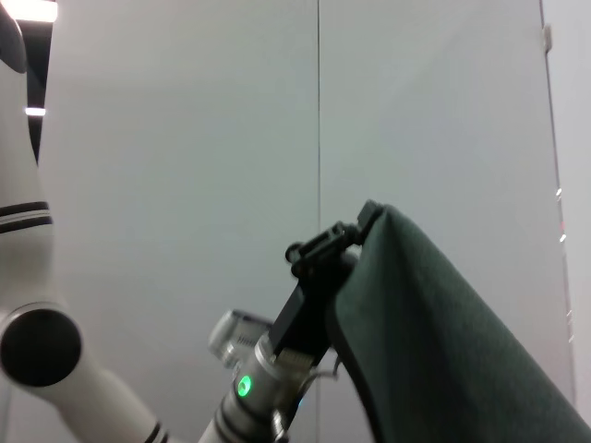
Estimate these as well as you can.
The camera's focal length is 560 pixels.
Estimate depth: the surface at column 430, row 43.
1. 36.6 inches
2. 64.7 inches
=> 1
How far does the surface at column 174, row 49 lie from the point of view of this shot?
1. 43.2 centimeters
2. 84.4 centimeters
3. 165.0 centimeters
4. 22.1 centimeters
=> 2
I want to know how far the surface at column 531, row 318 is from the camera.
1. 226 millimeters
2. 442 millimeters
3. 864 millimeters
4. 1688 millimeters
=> 3
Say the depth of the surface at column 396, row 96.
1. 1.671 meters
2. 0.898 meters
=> 2
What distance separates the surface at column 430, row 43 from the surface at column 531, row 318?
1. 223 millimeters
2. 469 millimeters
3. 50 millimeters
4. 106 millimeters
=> 2
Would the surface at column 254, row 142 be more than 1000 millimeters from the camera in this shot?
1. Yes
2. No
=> 2
